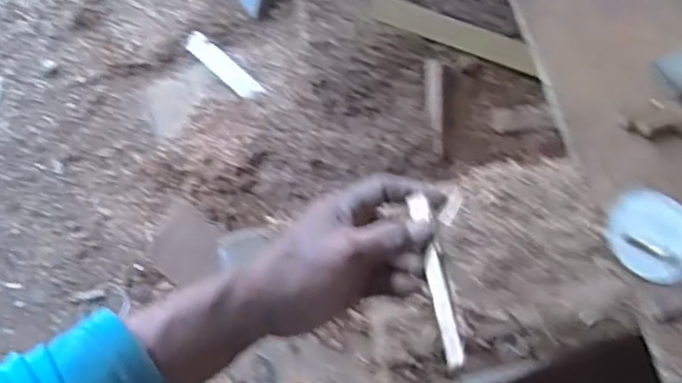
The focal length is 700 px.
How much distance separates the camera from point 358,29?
124.4 cm

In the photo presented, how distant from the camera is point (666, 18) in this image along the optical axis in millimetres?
799

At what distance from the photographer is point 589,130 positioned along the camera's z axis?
0.79 metres

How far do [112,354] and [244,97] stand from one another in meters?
1.07

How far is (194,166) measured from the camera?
1.39 m

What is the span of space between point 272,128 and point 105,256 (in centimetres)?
42.7

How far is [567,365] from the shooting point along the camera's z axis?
1.43 m

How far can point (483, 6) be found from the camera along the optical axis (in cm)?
123.5

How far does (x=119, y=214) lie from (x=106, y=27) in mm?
437

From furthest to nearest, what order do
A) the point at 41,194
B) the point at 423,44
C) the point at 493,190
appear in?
the point at 41,194
the point at 423,44
the point at 493,190

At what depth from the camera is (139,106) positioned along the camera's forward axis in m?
1.49

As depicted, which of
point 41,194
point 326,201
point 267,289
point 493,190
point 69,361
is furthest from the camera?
point 41,194

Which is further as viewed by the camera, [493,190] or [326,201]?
[493,190]

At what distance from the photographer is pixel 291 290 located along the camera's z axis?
1.444 ft

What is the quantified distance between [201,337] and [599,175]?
0.51 m

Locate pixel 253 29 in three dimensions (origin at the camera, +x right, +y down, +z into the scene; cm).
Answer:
(-18.5, -34.3, 147.5)

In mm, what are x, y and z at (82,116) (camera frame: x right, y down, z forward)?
(-555, -162, 1493)

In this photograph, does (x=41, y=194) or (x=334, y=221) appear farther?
(x=41, y=194)

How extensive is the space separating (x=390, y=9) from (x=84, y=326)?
89.9 cm

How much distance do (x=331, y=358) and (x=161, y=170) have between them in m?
0.85

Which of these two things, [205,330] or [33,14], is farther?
[33,14]

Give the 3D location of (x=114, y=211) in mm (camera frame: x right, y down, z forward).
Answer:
(-467, 42, 1431)

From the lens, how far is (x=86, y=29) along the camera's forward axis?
1554 millimetres
